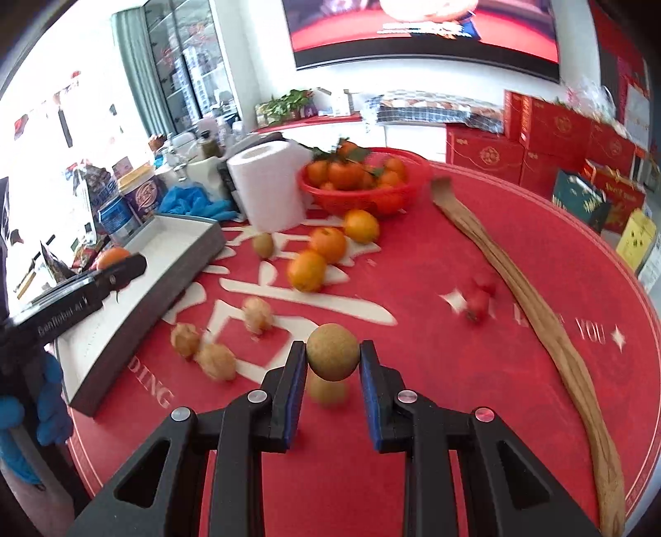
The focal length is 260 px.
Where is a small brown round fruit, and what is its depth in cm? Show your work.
Pixel: (334, 351)
Edge pixels: (310, 334), (353, 369)
Apparent span = √((353 − 310)² + (369 − 334)²) = 55 px
True span ≈ 2.5 cm
Distance from the camera = focal length × true span / apparent span = 260 × 2.5 / 55 = 11.8 cm
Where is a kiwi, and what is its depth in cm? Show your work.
Pixel: (262, 243)
Edge pixels: (258, 234), (270, 257)
Apparent span = √((270 − 258)² + (257 − 234)²) = 26 px
True span ≈ 2.8 cm
Distance from the camera = focal length × true span / apparent span = 260 × 2.8 / 26 = 28.0 cm
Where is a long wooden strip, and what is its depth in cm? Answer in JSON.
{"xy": [549, 331], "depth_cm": 14.7}
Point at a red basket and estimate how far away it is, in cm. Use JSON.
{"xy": [382, 202], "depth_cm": 26.2}
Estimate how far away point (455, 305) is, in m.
0.196
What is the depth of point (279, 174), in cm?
26.8
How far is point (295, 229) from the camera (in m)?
0.310
